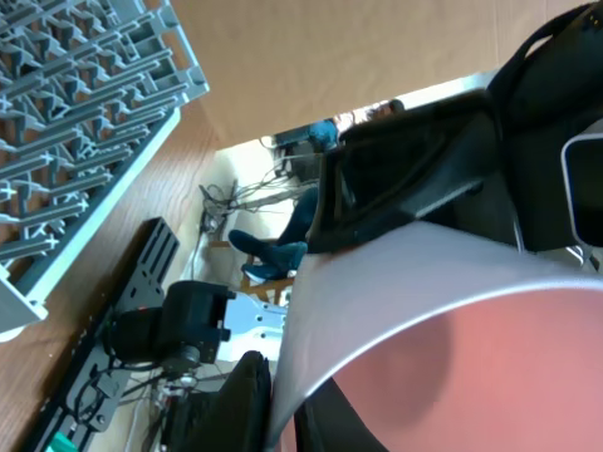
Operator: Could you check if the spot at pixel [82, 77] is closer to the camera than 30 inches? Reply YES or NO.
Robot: YES
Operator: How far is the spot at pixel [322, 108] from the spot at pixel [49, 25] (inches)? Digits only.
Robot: 20.3
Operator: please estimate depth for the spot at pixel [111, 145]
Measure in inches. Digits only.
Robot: 20.7
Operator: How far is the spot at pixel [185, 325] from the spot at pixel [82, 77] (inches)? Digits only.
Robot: 14.3
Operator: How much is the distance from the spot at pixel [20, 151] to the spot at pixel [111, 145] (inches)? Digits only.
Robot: 5.4
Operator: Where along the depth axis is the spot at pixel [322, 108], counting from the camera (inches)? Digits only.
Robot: 33.6
